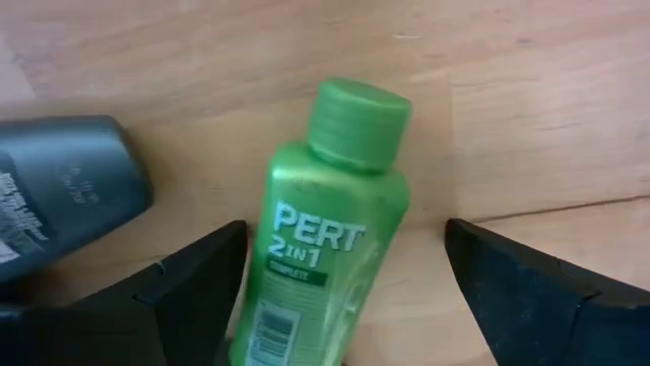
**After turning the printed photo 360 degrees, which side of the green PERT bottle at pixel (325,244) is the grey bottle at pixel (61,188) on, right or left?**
left

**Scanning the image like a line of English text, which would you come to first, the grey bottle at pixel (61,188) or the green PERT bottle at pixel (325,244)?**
the grey bottle

